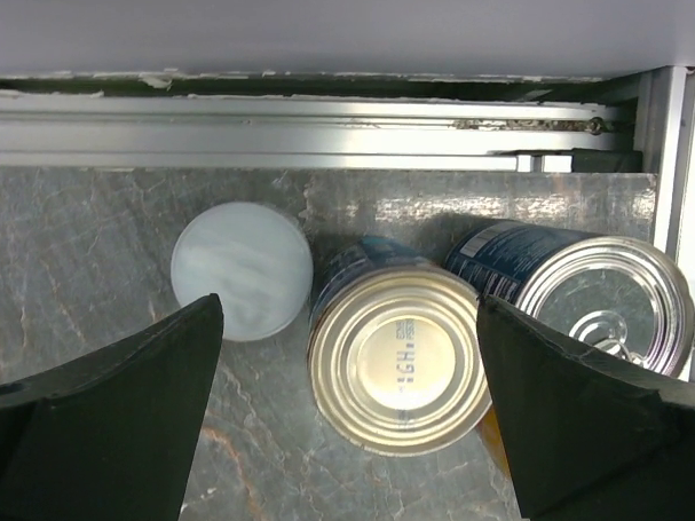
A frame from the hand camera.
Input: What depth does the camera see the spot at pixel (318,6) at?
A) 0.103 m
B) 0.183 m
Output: B
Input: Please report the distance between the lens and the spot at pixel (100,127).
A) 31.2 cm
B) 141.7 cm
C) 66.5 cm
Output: A
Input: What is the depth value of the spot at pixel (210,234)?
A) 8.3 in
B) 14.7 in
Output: A
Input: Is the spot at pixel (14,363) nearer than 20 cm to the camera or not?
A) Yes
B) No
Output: B
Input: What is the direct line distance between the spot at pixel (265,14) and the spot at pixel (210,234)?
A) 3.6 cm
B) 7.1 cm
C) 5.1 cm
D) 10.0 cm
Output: D
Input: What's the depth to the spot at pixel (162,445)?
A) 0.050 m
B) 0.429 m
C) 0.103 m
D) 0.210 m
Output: C
